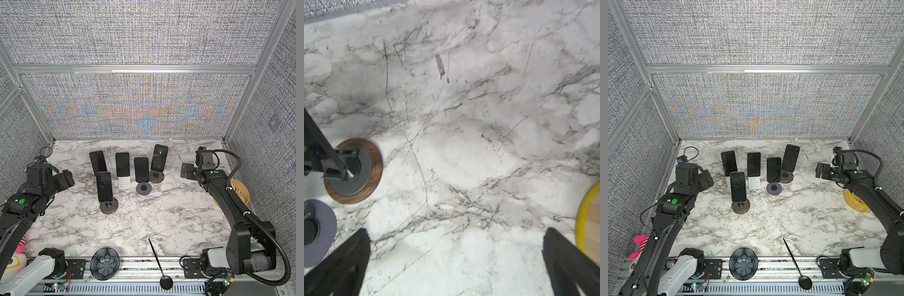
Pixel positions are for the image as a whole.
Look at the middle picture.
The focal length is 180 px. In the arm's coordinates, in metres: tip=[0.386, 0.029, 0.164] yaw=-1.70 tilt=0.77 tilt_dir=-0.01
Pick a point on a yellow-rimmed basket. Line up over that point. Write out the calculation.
Yellow-rimmed basket: pixel (593, 219)
Where the gripper would land: (469, 215)
Gap right in the picture ≈ 0.139 m
Gap up in the picture ≈ 0.001 m
Picture right, in the arm's axes = (cos(yaw), sin(yaw)) = (cos(-1.70), sin(-1.70)) = (-0.129, -0.992)
Picture up, in the arm's axes = (-sin(yaw), cos(yaw)) = (0.992, -0.129)
Move = gap right * picture right + gap up * picture up = 0.139 * (-0.129, -0.992) + 0.001 * (0.992, -0.129) = (-0.017, -0.138) m
New position = tip + move = (0.386, 0.029) + (-0.017, -0.138) = (0.369, -0.109) m
Distance to move = sqrt((-0.017)^2 + (-0.138)^2) = 0.139 m
Lined up already (within 0.02 m)? 0.139 >= 0.02, so no
